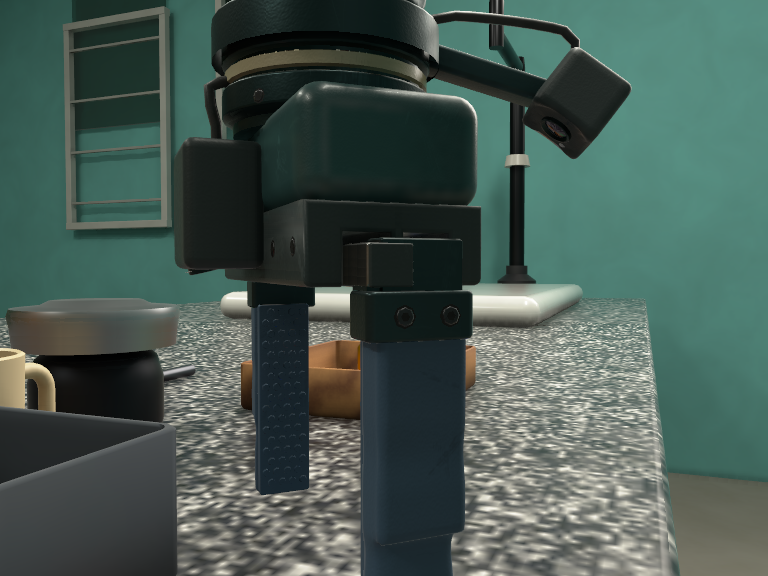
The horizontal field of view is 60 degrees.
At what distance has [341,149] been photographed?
0.15 meters

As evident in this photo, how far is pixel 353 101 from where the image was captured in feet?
0.50

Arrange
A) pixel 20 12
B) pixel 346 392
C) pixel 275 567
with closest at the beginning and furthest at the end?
pixel 275 567, pixel 346 392, pixel 20 12

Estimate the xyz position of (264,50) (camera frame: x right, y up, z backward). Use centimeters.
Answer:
(-3.3, 6.5, -18.1)

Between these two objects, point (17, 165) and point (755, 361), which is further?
point (17, 165)

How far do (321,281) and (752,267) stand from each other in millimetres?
3640

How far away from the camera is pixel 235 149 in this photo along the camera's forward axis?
18.1 centimetres

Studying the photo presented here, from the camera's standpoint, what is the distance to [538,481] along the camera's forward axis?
1.518 feet

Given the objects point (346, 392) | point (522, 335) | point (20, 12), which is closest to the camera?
point (346, 392)

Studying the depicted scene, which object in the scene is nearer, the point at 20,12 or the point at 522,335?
the point at 522,335

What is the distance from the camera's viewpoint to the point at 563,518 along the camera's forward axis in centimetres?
39.4

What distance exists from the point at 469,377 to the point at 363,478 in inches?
26.38

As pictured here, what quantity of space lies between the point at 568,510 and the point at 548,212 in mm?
3371

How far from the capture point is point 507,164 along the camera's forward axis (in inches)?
120.05

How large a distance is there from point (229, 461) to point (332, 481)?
0.317 ft

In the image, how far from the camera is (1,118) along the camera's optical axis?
511.7cm

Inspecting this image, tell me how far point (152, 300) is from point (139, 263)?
0.28 m

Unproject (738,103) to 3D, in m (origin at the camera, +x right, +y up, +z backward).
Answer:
(1.763, 0.918, -3.287)

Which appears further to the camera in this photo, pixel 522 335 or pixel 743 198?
pixel 743 198

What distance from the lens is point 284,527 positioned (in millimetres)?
381

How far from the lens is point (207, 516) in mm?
398

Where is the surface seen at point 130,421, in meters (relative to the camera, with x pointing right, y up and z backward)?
(-0.124, -0.065, -0.323)

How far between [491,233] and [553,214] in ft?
1.17
